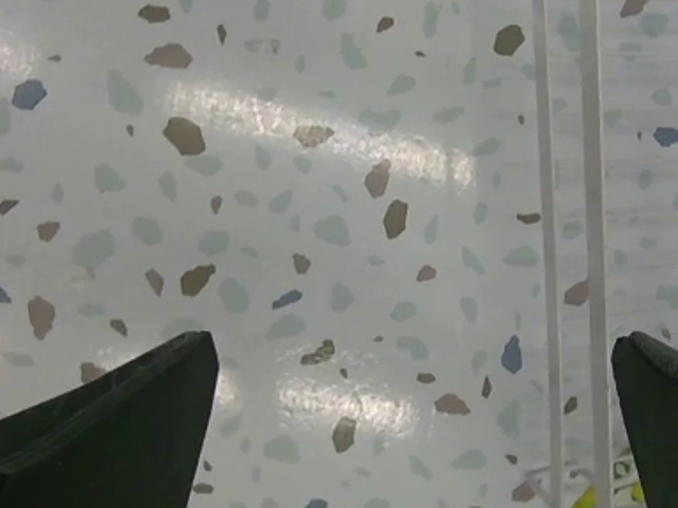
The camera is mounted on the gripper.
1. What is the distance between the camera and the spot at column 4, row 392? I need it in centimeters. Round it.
The spot at column 4, row 392 sits about 35 centimeters away.
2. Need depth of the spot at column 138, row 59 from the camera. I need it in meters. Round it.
Somewhere near 0.34 meters.
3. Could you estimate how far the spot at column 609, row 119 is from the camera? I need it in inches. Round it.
About 15 inches from the camera.
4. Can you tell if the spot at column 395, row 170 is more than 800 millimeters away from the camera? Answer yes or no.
No
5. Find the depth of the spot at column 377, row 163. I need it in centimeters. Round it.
The spot at column 377, row 163 sits about 36 centimeters away.
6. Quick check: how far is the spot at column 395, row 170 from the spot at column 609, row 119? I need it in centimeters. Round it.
roughly 13 centimeters
